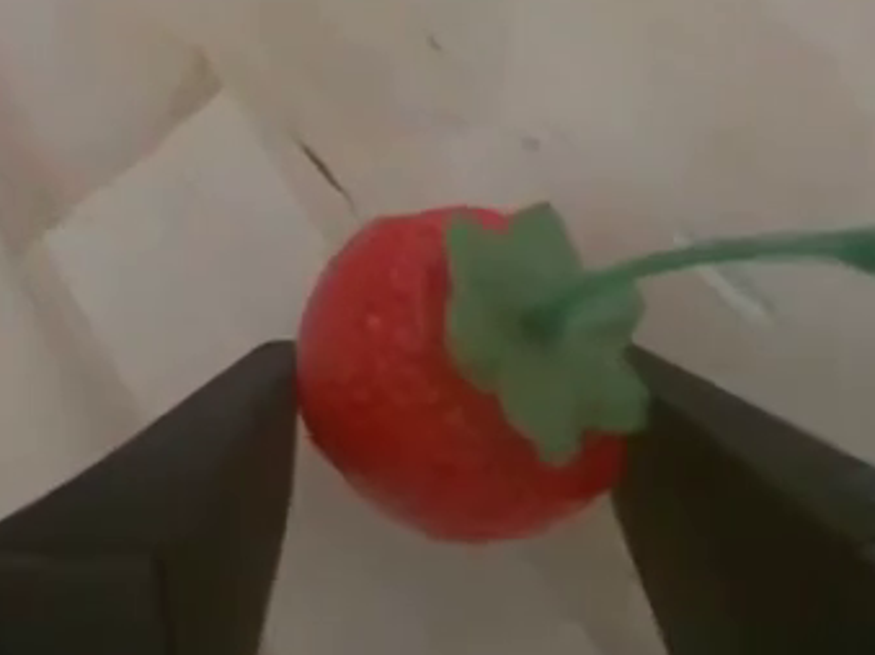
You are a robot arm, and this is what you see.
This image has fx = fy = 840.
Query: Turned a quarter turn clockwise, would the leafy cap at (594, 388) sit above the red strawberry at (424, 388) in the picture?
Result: No
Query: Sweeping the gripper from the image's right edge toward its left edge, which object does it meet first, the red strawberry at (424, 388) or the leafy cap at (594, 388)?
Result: The leafy cap
